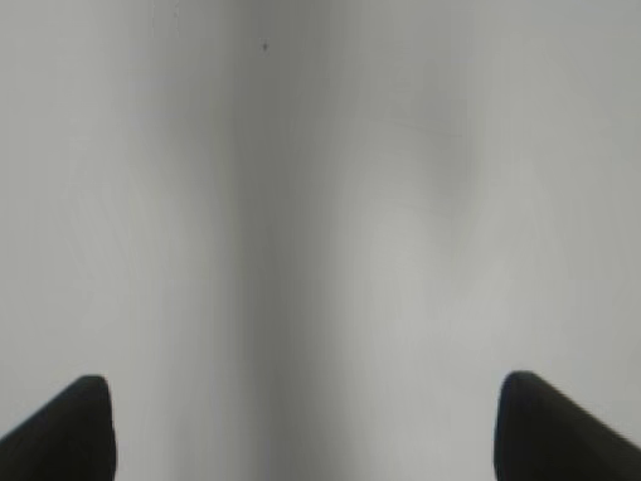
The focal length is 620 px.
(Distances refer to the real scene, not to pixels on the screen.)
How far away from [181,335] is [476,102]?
0.176 metres

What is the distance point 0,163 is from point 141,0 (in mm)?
106

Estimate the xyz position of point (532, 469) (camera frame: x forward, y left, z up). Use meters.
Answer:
(0.106, -0.035, -0.038)

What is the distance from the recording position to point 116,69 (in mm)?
283

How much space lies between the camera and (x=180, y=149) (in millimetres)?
288

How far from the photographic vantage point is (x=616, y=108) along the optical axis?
26.5 cm

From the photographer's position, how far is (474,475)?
11.94 inches

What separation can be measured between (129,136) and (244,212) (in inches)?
2.57

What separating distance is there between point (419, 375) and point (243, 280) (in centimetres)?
9.5

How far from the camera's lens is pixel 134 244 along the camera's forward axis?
299 mm

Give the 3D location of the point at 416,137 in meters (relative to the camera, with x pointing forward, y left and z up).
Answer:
(0.276, -0.042, 0.045)

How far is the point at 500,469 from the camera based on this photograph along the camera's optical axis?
0.396 feet

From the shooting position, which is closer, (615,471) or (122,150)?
(615,471)

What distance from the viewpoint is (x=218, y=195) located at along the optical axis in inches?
11.42

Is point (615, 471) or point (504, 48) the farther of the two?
point (504, 48)

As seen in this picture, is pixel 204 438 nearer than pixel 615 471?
No

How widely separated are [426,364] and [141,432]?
150 millimetres

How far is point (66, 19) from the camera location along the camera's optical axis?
0.281m

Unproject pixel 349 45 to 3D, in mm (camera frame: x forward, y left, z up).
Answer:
(271, -12, 85)

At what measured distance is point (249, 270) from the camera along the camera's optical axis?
0.296m

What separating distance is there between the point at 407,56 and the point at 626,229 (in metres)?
0.120
